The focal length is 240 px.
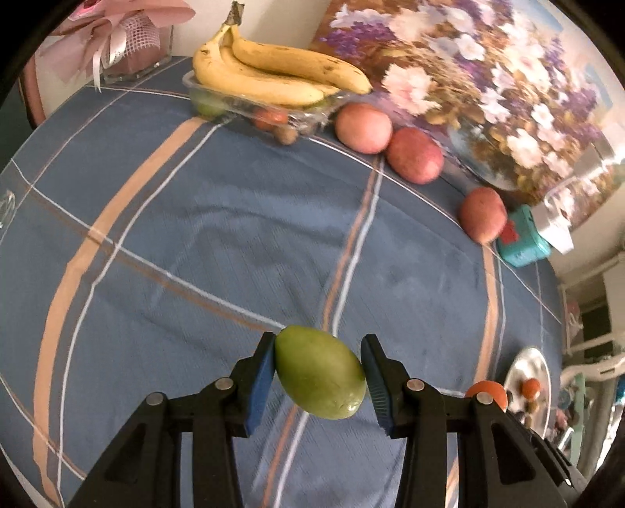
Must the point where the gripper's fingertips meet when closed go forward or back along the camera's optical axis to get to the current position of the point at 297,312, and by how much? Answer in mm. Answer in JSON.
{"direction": "forward", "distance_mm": 56}

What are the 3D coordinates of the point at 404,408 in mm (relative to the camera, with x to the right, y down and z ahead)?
(29, 44, 67)

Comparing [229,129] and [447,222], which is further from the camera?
[447,222]

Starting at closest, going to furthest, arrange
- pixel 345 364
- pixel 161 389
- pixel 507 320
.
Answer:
pixel 345 364
pixel 161 389
pixel 507 320

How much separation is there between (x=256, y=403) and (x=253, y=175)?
207mm

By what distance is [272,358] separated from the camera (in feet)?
0.334

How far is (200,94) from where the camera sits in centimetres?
19.3

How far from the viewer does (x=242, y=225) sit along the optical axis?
19.7 cm

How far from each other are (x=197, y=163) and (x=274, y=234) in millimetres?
115

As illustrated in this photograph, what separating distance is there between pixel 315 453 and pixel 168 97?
45.8 centimetres

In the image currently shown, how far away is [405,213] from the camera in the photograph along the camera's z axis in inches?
10.20

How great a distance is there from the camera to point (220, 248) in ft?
0.605

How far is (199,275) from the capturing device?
172 millimetres

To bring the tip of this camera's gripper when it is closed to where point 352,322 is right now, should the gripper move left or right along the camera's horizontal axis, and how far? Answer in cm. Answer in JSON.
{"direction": "right", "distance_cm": 3.1}

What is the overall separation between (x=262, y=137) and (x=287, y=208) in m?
0.106

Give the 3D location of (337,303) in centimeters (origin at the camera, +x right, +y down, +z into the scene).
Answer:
(1.8, 2.5, 19.9)

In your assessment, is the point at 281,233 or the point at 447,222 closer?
the point at 281,233

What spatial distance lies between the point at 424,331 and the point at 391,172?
0.204m

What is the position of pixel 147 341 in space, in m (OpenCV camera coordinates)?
(-0.125, 0.050, 0.142)

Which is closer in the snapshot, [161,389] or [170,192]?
[161,389]

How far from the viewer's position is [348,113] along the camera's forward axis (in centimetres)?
24.1

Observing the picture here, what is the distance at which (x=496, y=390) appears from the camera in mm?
121

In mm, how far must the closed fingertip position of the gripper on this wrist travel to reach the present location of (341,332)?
66

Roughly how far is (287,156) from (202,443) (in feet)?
0.847

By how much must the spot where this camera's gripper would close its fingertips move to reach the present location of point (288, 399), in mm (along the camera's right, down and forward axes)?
(-20, 59, 31)

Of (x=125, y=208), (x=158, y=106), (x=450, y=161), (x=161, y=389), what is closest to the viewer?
(x=161, y=389)

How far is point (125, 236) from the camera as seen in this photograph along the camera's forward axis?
6.29 inches
